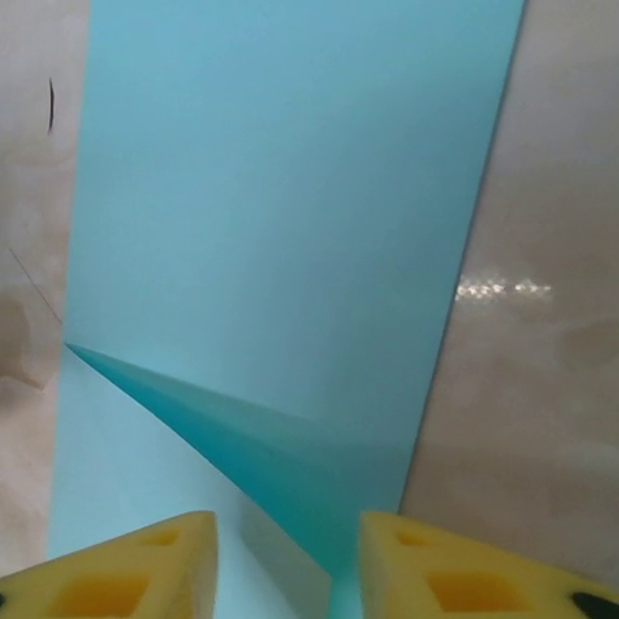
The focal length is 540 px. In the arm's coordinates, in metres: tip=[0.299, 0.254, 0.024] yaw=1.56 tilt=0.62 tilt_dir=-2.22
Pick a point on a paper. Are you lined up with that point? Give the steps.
Paper: pixel (283, 153)
Where the gripper would land if it went straight down: (329, 503)
Gap right in the image ≈ -0.010 m
Gap up in the image ≈ 0.068 m
Image right, in the arm's axes = (cos(yaw), sin(yaw)) = (cos(1.56), sin(1.56)) = (0.011, 1.000)
Image up, in the arm's axes = (-sin(yaw), cos(yaw)) = (-1.000, 0.011)
Move = gap right × image right + gap up × image up = -0.010 × (0.011, 1.000) + 0.068 × (-1.000, 0.011) = (-0.068, -0.009) m
Goal = tip + move = (0.299, 0.254) + (-0.068, -0.009) = (0.231, 0.245) m
Length of the move = √((-0.068)² + (-0.009)²) = 0.069 m
Lined up (within 0.02 m)? 0.069 ≥ 0.02, so no
